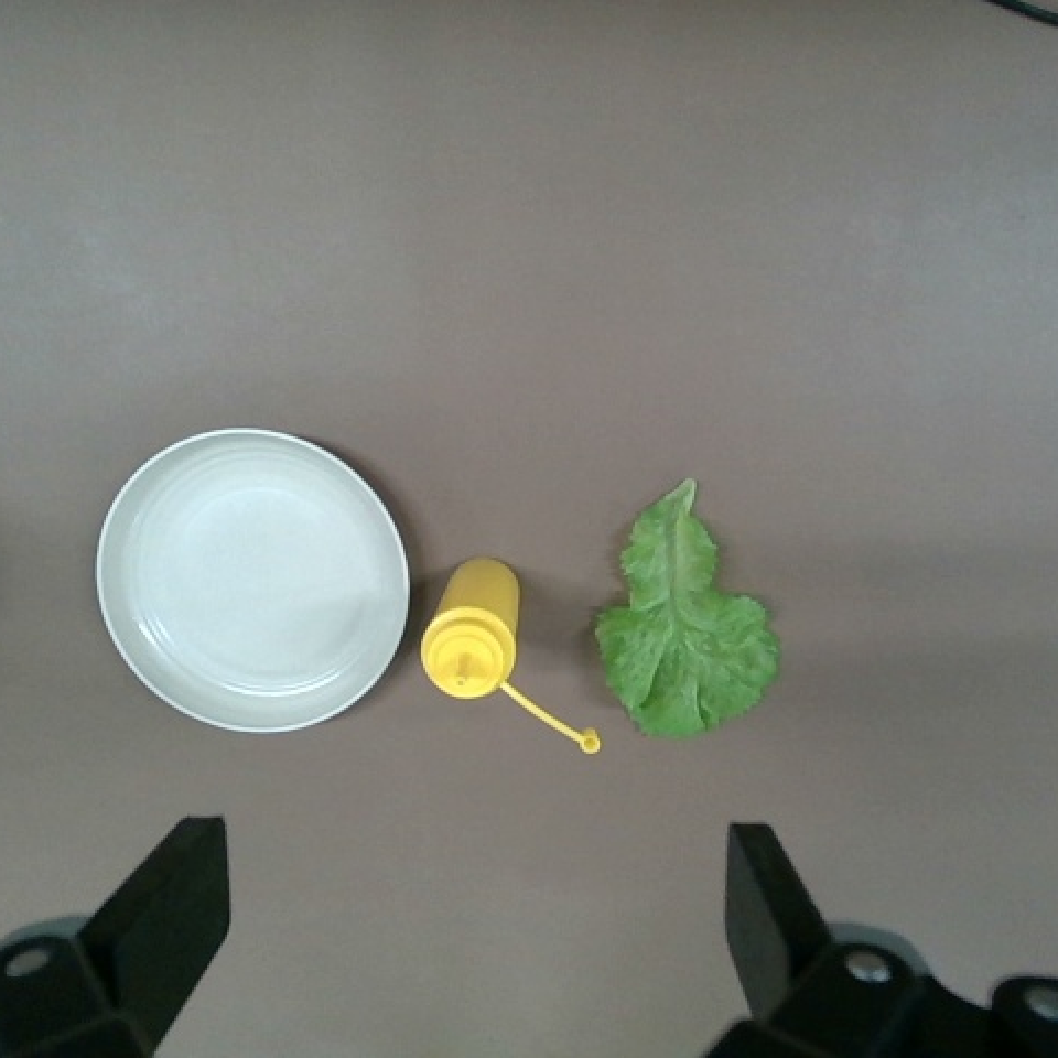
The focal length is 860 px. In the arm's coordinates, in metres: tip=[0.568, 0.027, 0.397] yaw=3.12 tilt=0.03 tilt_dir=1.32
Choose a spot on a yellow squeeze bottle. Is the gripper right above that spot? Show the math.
Yellow squeeze bottle: pixel (470, 640)
Spot straight below the gripper: (522, 533)
Gap right in the picture: about -0.023 m
Gap up in the picture: about -0.031 m
Picture right, in the arm's axes = (cos(yaw), sin(yaw)) = (cos(3.12), sin(3.12)) = (-1.000, 0.022)
Picture up, in the arm's axes = (-sin(yaw), cos(yaw)) = (-0.022, -1.000)
Move = gap right * picture right + gap up * picture up = -0.023 * (-1.000, 0.022) + (-0.031) * (-0.022, -1.000) = (0.024, 0.030) m
Goal = tip + move = (0.568, 0.027) + (0.024, 0.030) = (0.592, 0.057) m
Distance to move = sqrt(0.024^2 + 0.030^2) = 0.038 m
Lined up (within 0.02 m)? 0.038 >= 0.02, so no
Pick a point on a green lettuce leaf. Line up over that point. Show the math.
Green lettuce leaf: pixel (691, 651)
Spot straight below the gripper: (522, 533)
Gap right in the picture: about 0.110 m
Gap up in the picture: about -0.078 m
Picture right, in the arm's axes = (cos(yaw), sin(yaw)) = (cos(3.12), sin(3.12)) = (-1.000, 0.022)
Picture up, in the arm's axes = (-sin(yaw), cos(yaw)) = (-0.022, -1.000)
Move = gap right * picture right + gap up * picture up = 0.110 * (-1.000, 0.022) + (-0.078) * (-0.022, -1.000) = (-0.108, 0.080) m
Goal = tip + move = (0.568, 0.027) + (-0.108, 0.080) = (0.460, 0.107) m
Distance to move = sqrt((-0.108)^2 + 0.080^2) = 0.134 m
Lined up to begin with (within 0.02 m)? 0.134 >= 0.02, so no
